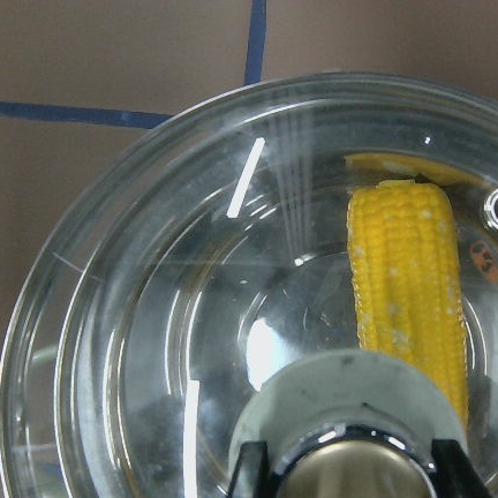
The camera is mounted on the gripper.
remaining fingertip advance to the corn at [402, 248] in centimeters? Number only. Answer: 7.9
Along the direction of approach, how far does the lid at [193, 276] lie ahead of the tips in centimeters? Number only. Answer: 9.9
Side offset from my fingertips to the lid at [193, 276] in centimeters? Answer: 6.7 left
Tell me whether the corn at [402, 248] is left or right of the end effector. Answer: right
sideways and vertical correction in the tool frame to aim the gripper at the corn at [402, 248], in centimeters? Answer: 2.8 right / 6.2 up
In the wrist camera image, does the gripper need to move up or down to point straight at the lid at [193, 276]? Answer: up
